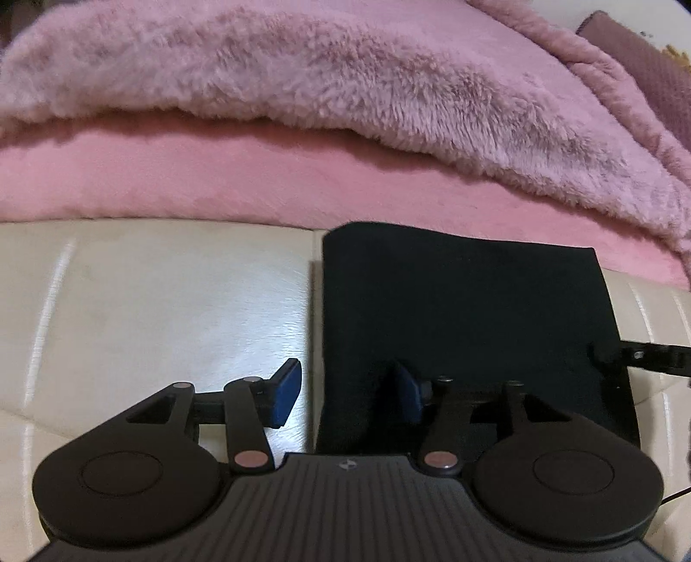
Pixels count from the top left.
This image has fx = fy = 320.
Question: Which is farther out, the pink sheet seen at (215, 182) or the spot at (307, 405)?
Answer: The pink sheet seen at (215, 182), it's more distant.

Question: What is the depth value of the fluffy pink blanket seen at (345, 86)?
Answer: 20.0 centimetres from the camera.

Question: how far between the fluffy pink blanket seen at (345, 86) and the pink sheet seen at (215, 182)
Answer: About 11.8 centimetres apart.

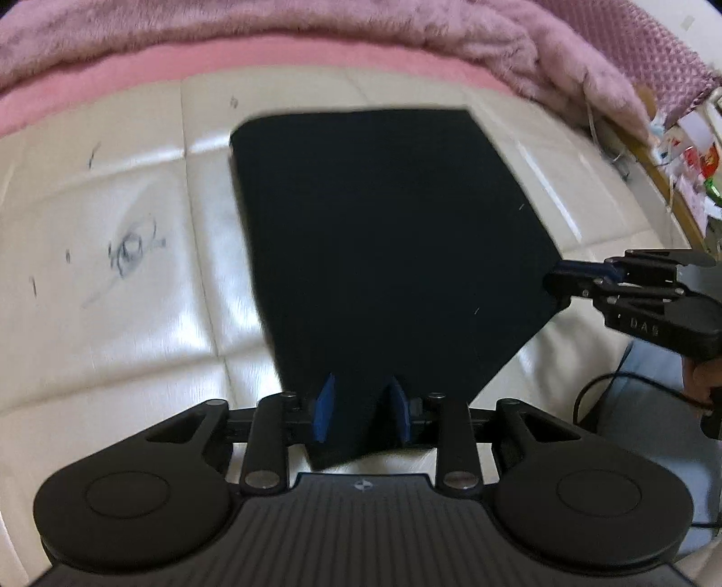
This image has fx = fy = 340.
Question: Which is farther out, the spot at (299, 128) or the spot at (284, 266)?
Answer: The spot at (299, 128), it's more distant.

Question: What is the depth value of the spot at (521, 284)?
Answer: 23.5 centimetres from the camera.

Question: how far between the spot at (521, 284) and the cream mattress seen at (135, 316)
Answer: About 27.0 centimetres apart.

